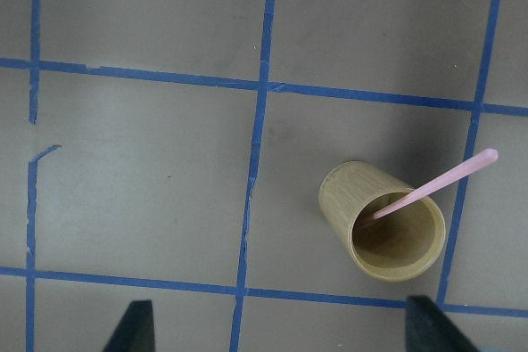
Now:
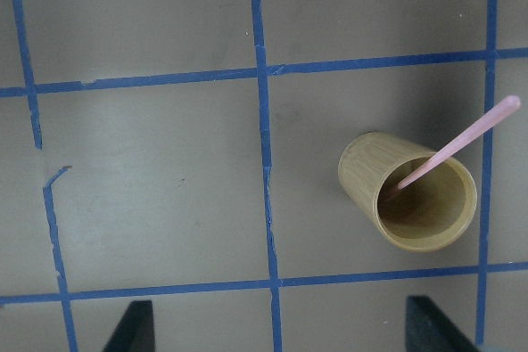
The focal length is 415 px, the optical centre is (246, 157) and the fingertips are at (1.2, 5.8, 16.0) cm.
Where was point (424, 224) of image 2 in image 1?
[392, 255]
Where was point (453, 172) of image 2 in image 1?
[427, 211]
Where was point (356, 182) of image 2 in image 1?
[335, 205]
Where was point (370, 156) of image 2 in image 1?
[352, 183]
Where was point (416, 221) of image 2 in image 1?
[386, 251]
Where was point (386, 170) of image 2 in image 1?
[366, 199]
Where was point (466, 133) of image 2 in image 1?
[444, 177]
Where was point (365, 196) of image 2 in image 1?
[342, 220]
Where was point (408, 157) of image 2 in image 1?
[387, 189]
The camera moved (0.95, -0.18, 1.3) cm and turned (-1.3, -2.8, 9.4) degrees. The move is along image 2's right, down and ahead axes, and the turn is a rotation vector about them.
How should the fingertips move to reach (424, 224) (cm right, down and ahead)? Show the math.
Same point in image 1: (392, 255)
Lens distortion: small
Corrected for the turn = (392, 255) rotated by (1.3, 2.8, -9.4) degrees = (428, 220)
Disparity in x = 428 - 424 = 4 px, too small to triangulate
Depth by eye ≈ 37.1 cm
Right of the camera = (x - centre x) × depth / focal length = (424 - 246) × 37.1 / 415 = 15.9 cm
Down from the camera = (y - centre y) × depth / focal length = (224 - 157) × 37.1 / 415 = 6.0 cm
Offset = (right, down, depth) - fingertips = (15.9, 6.0, 37.1) - (1.2, 5.8, 16.0) = (14.7, 0.2, 21.1) cm
Would the fingertips close on that exact spot? no
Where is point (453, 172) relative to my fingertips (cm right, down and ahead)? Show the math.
Same point in image 1: (427, 211)
Lens distortion: small
Corrected for the turn = (427, 211) rotated by (1.3, 2.8, -9.4) degrees = (457, 170)
Disparity in x = 457 - 453 = 4 px, too small to triangulate
Depth by eye ≈ 33.6 cm
Right of the camera = (x - centre x) × depth / focal length = (453 - 246) × 33.6 / 415 = 16.8 cm
Down from the camera = (y - centre y) × depth / focal length = (172 - 157) × 33.6 / 415 = 1.2 cm
Offset = (right, down, depth) - fingertips = (16.8, 1.2, 33.6) - (1.2, 5.8, 16.0) = (15.6, -4.6, 17.6) cm
Would the fingertips close on that exact spot? no
